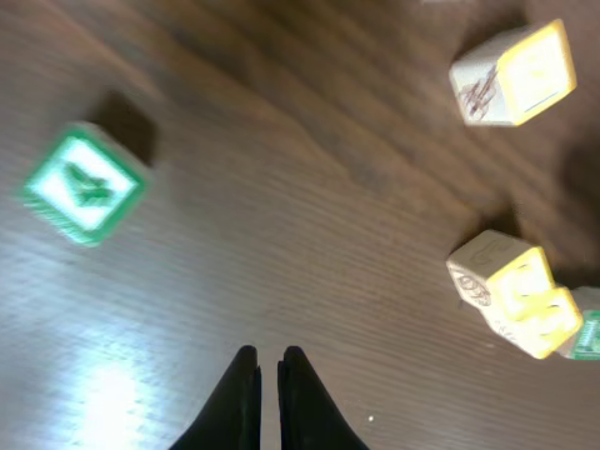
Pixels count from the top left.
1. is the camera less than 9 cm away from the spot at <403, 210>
No.
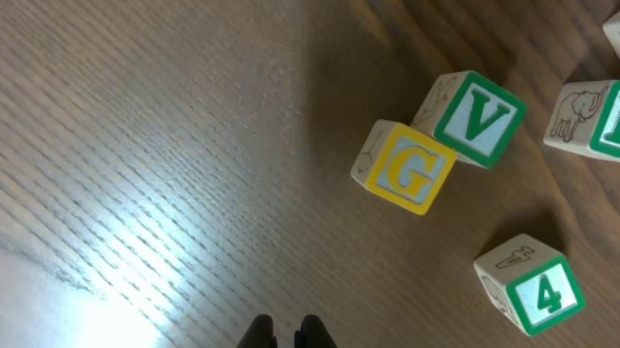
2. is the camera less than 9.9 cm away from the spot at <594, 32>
No.
